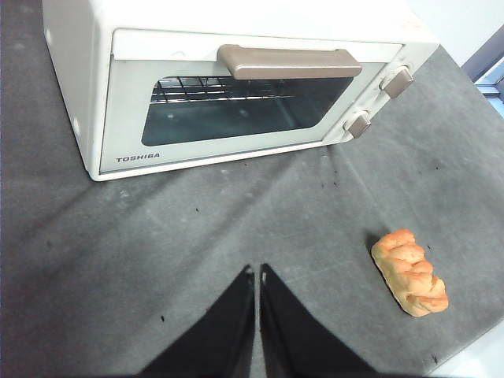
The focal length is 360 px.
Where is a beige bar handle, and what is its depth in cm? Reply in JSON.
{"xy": [287, 62], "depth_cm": 27.7}
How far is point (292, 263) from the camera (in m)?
0.413
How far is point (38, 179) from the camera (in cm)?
34.7
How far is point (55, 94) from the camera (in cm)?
40.6
